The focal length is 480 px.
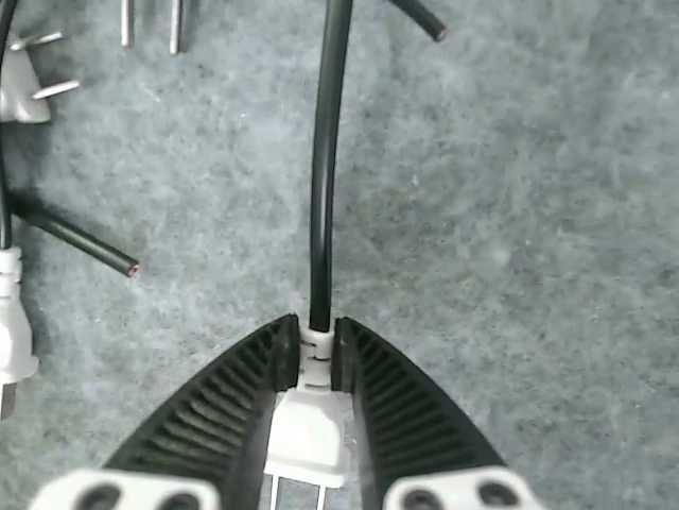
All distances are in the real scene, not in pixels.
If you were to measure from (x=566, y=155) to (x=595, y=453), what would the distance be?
3.58 inches

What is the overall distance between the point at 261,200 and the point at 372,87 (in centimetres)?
4.4

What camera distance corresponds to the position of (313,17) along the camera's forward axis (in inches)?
5.09

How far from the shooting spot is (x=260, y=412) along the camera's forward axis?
95 mm

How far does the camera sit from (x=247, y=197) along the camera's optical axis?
13.8cm

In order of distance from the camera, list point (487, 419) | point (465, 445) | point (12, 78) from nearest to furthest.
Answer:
point (465, 445) < point (12, 78) < point (487, 419)

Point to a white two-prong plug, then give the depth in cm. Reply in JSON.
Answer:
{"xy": [308, 431], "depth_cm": 13.1}

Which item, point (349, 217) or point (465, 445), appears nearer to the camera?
point (465, 445)

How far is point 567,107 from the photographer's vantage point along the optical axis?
0.428ft

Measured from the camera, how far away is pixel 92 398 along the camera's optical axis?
0.495 ft

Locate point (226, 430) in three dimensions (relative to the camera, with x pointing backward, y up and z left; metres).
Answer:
(-0.088, -0.032, 0.023)

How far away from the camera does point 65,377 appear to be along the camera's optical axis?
0.150 metres

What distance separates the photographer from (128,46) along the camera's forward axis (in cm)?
13.2

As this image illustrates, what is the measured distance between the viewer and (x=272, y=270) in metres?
0.141

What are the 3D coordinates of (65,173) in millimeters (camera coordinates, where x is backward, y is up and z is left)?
(-139, 24, 82)

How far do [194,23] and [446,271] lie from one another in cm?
9.8

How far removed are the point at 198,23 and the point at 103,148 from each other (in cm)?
4.4
